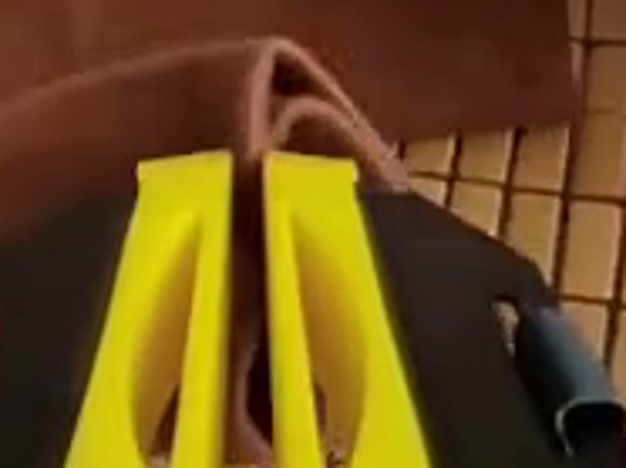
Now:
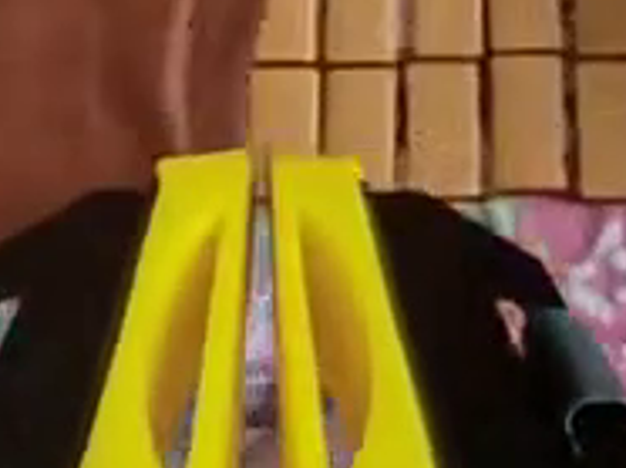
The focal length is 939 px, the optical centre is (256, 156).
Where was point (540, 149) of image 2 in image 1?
out of view
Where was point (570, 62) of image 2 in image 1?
out of view
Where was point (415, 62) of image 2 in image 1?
out of view
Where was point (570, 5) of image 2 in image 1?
out of view
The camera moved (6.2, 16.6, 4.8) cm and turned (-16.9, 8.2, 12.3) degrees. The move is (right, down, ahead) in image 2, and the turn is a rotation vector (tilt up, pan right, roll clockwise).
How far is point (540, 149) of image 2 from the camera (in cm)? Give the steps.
In image 1: out of view, so can't triangulate
Depth ≈ 27.1 cm
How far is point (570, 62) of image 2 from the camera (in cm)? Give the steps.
In image 1: out of view, so can't triangulate
Depth ≈ 27.5 cm
